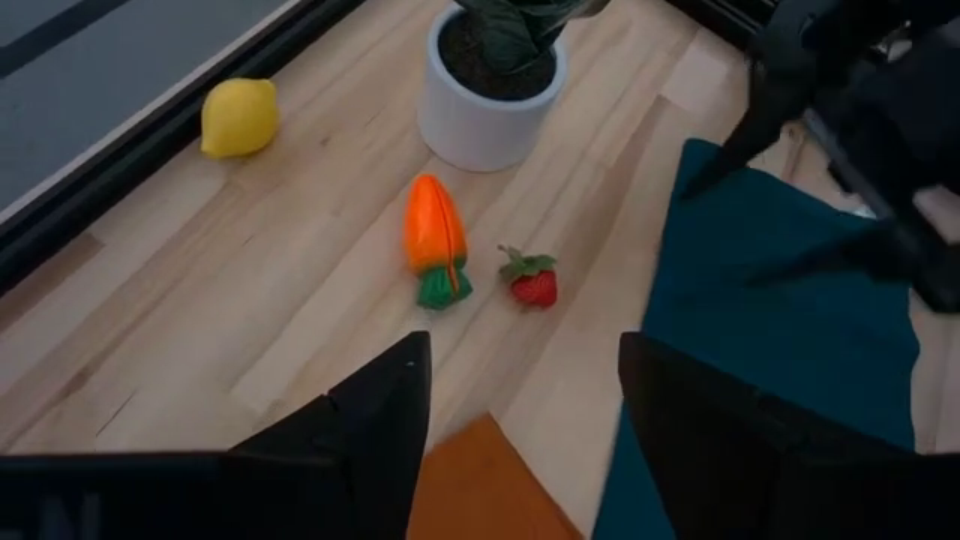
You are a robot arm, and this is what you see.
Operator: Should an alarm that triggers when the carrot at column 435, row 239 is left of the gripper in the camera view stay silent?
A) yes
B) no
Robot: B
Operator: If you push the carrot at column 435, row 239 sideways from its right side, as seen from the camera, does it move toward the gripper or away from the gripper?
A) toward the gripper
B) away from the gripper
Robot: B
